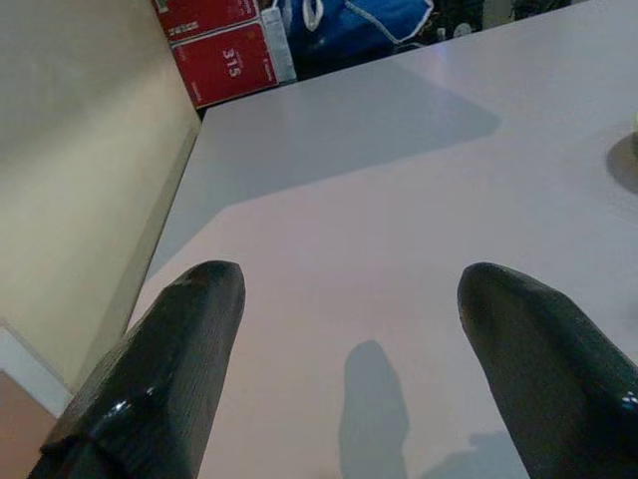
From the camera, how far is the spot at <49, 182>? Measure in centimeters. Answer in a sentence.
Answer: From the lens, the spot at <49, 182> is about 27.5 cm away.
From the camera, how far is the spot at <218, 19>? Measure in centimeters. Answer in a sentence.
Answer: From the lens, the spot at <218, 19> is about 65.1 cm away.
From the camera, how far is the spot at <563, 238>? Measure in centimeters. Answer in a sentence.
Answer: From the lens, the spot at <563, 238> is about 21.3 cm away.
From the camera, how far is the spot at <183, 306>? Measure in centimeters. Answer in a sentence.
Answer: From the lens, the spot at <183, 306> is about 7.4 cm away.
From the camera, how far is the spot at <410, 52>? Measure in centimeters. Answer in a sentence.
Answer: From the lens, the spot at <410, 52> is about 64.8 cm away.
From the camera, how far is the spot at <77, 319>? Measure in centimeters. Answer in a sentence.
Answer: From the lens, the spot at <77, 319> is about 26.3 cm away.
how far the spot at <77, 319> from the spot at <183, 306>
Measure in centimeters. Answer in a sentence.
Answer: The spot at <77, 319> and the spot at <183, 306> are 23.5 cm apart.
Need depth of the spot at <500, 146> from the camera. Measure in centimeters. Tell me briefly.
Answer: The camera depth at the spot at <500, 146> is 31.4 cm.
